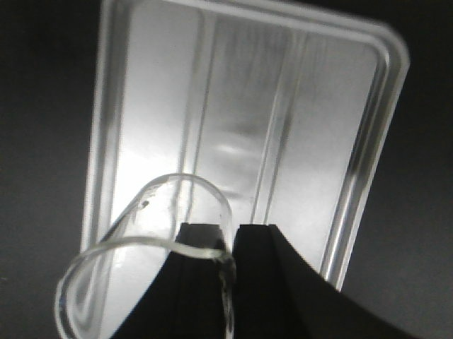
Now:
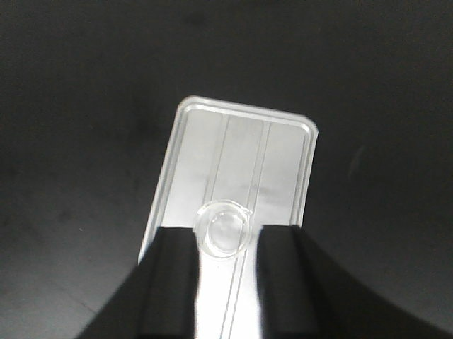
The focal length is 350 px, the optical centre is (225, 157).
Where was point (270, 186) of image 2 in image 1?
[297, 172]
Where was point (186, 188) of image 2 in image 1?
[136, 173]
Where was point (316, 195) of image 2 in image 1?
[384, 189]
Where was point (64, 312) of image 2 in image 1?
out of view
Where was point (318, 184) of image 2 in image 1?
[390, 168]
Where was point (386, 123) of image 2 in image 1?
out of view
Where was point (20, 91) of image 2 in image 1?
out of view
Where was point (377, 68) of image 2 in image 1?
out of view
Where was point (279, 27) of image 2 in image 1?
out of view
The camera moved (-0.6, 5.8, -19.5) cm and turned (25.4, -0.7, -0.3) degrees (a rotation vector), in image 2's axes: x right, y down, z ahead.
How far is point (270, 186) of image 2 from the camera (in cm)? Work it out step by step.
Match in image 1: (297, 172)
Lens distortion: small
Without the rotation = (297, 172) rotated by (-25.4, 0.7, 0.3) degrees = (311, 343)
Disparity in y = 343 − 186 = 157 px
Pixels from centre = 343 − 157 = 186 px
Depth = (focal length × move down − pixels from centre × move ahead) / disparity = (350 × 5.8 − 186 × (-19.5)) / 157 = (2030 − (-3627)) / 157 = 5657 / 157 = 36.0 cm
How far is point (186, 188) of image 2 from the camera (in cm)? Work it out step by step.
Match in image 1: (136, 173)
Lens distortion: small
Without the rotation = (136, 173) rotated by (-25.4, 0.7, 0.3) degrees = (129, 342)
Disparity in y = 342 − 188 = 154 px
Pixels from centre = 342 − 157 = 185 px
Depth = (focal length × move down − pixels from centre × move ahead) / disparity = (350 × 5.8 − 185 × (-19.5)) / 154 = (2030 − (-3607.5)) / 154 = 5637.5 / 154 = 36.6 cm
